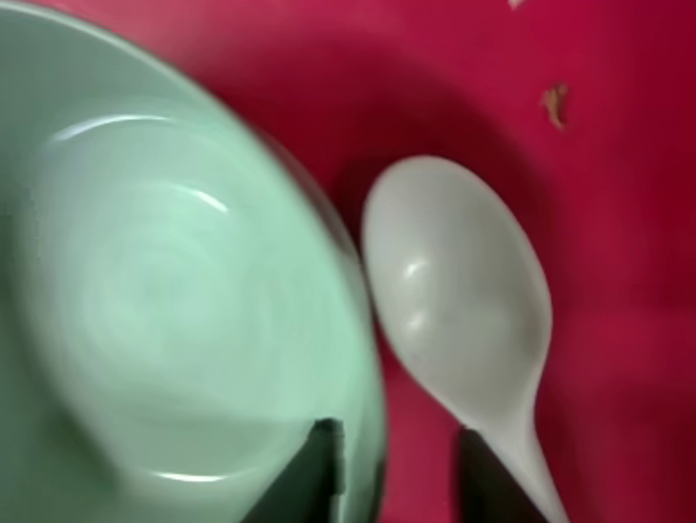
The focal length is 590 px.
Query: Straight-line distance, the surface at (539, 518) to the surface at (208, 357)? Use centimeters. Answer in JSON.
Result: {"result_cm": 8.8}
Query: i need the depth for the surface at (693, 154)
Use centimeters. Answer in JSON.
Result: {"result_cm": 10.4}
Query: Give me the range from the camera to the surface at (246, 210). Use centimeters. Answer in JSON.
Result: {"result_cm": 12.1}
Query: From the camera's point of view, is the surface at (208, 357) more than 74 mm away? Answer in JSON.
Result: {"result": true}
